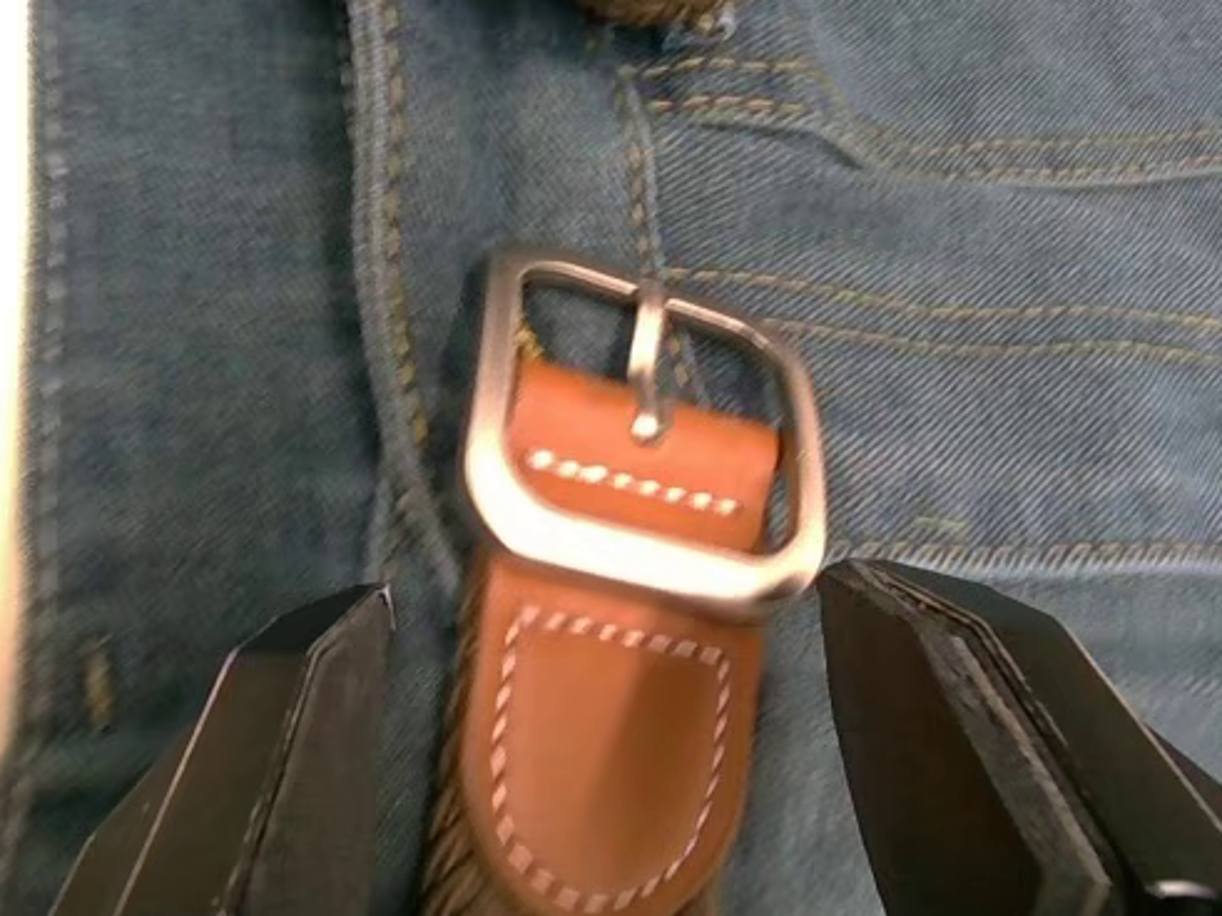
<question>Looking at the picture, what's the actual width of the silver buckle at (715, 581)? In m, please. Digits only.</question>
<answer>0.044</answer>
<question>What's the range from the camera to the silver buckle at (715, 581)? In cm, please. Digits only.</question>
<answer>11.1</answer>
